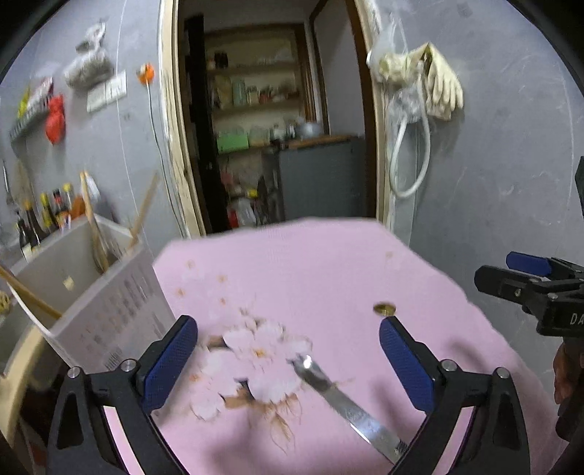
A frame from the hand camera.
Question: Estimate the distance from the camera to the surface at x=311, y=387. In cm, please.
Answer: 17.8 centimetres

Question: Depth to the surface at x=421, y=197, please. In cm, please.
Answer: 72.5 centimetres

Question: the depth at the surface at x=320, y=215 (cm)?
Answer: 115.7 centimetres

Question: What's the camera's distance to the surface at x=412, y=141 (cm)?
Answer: 65.3 centimetres

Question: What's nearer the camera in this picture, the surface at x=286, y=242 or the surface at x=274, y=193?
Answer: the surface at x=286, y=242

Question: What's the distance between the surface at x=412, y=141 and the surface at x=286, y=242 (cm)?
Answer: 64.9 centimetres

